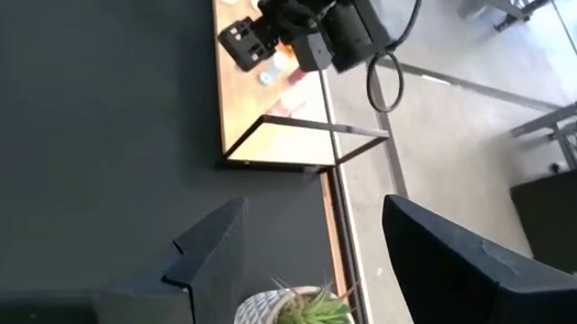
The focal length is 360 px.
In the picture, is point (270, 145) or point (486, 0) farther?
point (486, 0)

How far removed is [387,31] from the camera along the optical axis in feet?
1.180

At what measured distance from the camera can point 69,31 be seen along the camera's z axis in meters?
0.515

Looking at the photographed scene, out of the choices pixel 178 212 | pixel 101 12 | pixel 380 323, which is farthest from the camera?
pixel 380 323

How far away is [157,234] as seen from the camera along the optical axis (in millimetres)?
481

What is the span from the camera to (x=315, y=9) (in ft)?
1.288

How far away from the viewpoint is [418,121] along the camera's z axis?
2.233 m

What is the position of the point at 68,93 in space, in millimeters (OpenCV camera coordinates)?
(-300, -93, 485)

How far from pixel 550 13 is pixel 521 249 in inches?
128.41

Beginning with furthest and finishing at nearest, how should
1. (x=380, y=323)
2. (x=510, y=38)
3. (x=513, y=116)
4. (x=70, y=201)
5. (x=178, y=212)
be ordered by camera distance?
1. (x=510, y=38)
2. (x=513, y=116)
3. (x=380, y=323)
4. (x=178, y=212)
5. (x=70, y=201)

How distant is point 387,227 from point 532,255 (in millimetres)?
2760

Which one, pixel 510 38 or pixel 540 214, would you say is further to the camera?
pixel 510 38

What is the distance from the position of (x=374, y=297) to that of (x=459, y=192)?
37.94 inches

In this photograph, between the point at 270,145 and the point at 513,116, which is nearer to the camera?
the point at 270,145

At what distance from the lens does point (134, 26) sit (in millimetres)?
568

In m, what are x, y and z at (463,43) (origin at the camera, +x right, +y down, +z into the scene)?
(1.415, -0.963, 2.863)

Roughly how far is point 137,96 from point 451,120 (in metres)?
2.306

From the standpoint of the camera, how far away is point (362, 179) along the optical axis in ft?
6.019

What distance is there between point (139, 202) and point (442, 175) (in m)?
2.028

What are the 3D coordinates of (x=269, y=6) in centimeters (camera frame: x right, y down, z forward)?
(-2.3, -18.8, 42.6)

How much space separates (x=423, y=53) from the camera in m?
2.535

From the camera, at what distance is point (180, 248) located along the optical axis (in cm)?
7.3

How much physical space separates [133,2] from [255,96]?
25.4cm
